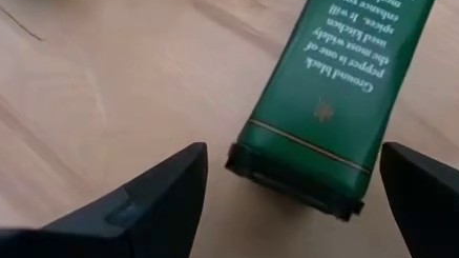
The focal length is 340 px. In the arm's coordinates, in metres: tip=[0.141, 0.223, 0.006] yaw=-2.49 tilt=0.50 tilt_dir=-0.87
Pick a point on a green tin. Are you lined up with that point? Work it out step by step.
Green tin: at (305, 150)
Where the gripper would land: (299, 157)
Offset right in the picture ≈ -0.002 m
Offset up in the picture ≈ 0.003 m
Picture right, in the arm's axes = (cos(yaw), sin(yaw)) = (cos(-2.49), sin(-2.49)) = (-0.795, -0.606)
Picture up, in the arm's axes = (-sin(yaw), cos(yaw)) = (0.606, -0.795)
Move = offset right · picture right + offset up · picture up = -0.002 · (-0.795, -0.606) + 0.003 · (0.606, -0.795) = (0.003, -0.001) m
New position = tip + move = (0.141, 0.223) + (0.003, -0.001) = (0.144, 0.222) m
Length of the move = √(0.003² + (-0.001)²) = 0.003 m
Lined up (within 0.02 m)? 0.003 < 0.02, so yes
